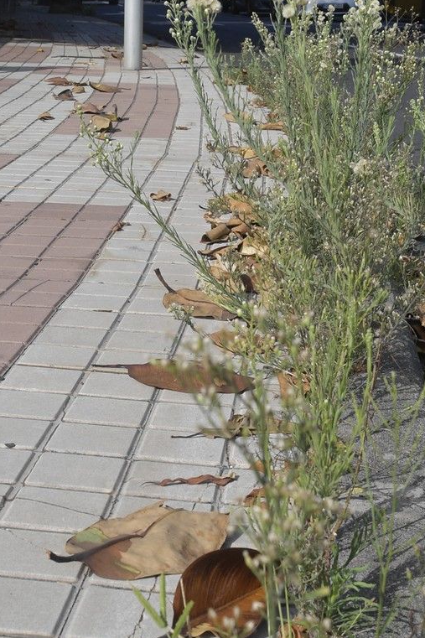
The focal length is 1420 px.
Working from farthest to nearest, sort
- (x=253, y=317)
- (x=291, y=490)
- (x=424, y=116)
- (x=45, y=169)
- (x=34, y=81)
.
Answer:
1. (x=34, y=81)
2. (x=45, y=169)
3. (x=424, y=116)
4. (x=253, y=317)
5. (x=291, y=490)

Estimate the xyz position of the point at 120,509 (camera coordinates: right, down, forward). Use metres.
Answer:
(-0.19, 0.39, 2.89)

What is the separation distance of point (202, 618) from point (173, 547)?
10.3 inches

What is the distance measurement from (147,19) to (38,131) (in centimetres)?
2570

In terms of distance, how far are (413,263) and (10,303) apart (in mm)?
1313

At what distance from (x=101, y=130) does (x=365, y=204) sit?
528 cm

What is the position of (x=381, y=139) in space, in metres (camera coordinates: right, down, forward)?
(0.52, -0.56, 4.37)

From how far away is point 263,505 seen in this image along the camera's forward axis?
2072 millimetres

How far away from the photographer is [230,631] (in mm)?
1514

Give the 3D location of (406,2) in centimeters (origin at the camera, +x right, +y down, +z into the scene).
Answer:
(434, -708, 3142)

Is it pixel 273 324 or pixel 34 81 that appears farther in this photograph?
pixel 34 81

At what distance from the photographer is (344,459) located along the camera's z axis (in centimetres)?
229

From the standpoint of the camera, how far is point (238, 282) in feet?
11.7

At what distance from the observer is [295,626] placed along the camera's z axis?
2303mm

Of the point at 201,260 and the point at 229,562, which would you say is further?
the point at 201,260

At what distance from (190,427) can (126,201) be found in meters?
3.23

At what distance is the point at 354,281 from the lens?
10.0 feet

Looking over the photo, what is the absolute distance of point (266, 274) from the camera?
368 centimetres

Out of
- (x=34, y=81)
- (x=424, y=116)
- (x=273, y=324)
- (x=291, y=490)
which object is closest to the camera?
(x=291, y=490)

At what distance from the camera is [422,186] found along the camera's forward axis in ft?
14.1

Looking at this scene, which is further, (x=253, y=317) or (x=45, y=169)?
(x=45, y=169)

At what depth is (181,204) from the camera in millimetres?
6370

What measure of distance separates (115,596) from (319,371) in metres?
0.58
